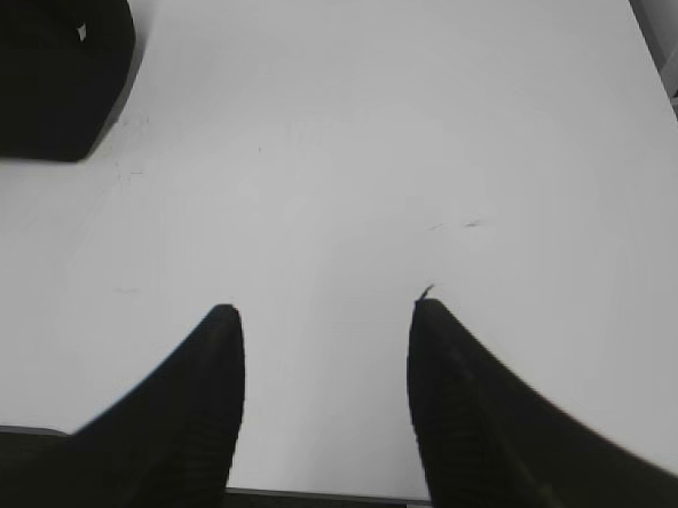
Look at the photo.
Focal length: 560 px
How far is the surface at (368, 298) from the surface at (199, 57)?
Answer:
0.271 m
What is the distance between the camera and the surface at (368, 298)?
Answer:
0.365 m
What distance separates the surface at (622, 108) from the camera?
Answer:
0.455 m
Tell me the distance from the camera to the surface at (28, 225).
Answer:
0.392 m
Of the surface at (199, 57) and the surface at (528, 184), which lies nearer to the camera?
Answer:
the surface at (528, 184)
